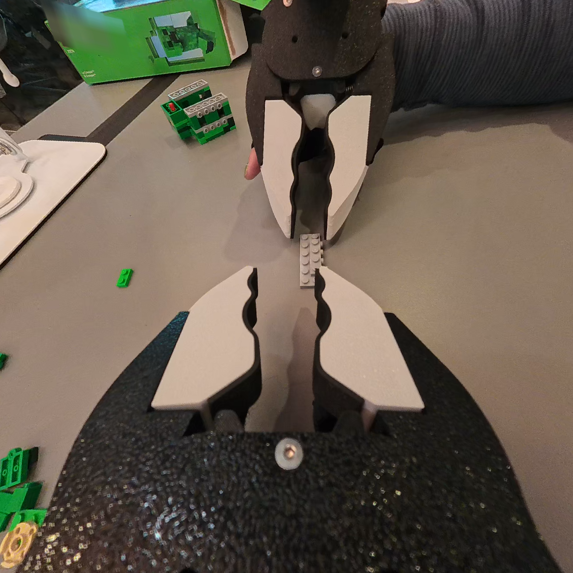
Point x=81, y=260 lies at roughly 22 cm from the camera.
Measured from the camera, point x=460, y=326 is 15 cm away.
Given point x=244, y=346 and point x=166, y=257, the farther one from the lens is point x=166, y=257.
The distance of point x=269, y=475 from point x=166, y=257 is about 20 cm.
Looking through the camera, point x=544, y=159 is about 21 cm away.
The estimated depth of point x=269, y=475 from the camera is 5 cm.
